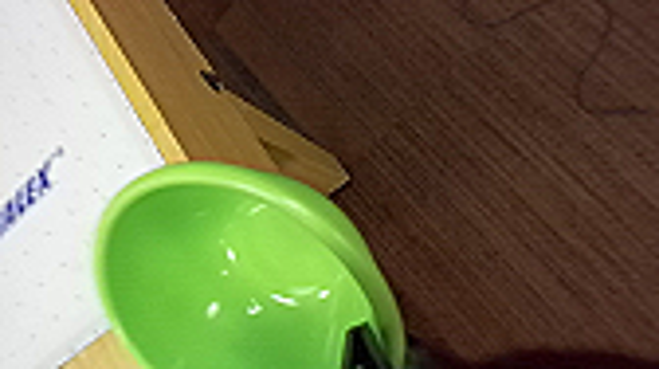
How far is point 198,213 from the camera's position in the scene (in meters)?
0.171

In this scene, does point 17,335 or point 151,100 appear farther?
point 17,335

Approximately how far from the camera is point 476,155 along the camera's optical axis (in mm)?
882

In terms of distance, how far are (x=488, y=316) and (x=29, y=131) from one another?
935mm

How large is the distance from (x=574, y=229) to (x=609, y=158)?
0.585ft

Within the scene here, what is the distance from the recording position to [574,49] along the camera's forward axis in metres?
0.828

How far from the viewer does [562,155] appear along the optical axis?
2.732 feet

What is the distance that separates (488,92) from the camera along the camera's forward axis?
2.878ft

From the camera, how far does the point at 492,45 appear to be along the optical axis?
876mm

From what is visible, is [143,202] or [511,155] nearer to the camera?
[143,202]

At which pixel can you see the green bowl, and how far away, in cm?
(237, 280), 19.4 cm

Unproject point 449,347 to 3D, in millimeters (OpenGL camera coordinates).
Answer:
(301, -410, -889)

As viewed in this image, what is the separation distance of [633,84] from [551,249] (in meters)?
0.413

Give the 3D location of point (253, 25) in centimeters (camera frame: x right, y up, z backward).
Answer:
(-22.7, 47.6, -106.1)

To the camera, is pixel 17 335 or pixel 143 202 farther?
pixel 17 335

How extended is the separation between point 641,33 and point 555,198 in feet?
1.343

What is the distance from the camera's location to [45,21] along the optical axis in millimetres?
243

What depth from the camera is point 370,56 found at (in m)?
0.960
